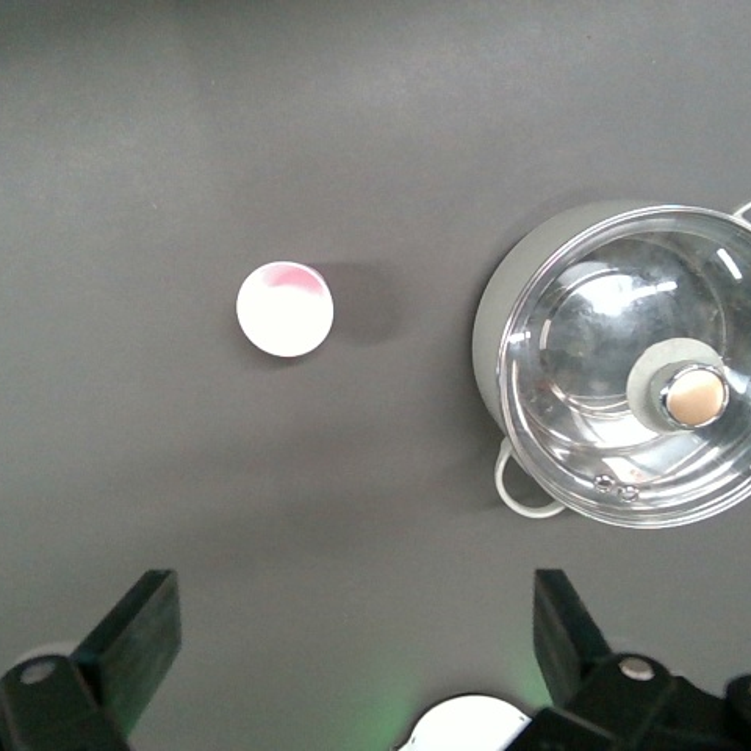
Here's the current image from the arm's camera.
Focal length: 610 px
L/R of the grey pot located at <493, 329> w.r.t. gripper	right
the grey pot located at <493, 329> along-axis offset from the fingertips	32.8 centimeters
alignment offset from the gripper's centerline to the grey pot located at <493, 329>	right: 10.1 centimeters and up: 6.1 centimeters
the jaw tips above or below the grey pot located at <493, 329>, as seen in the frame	below
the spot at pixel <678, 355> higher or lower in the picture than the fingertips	higher
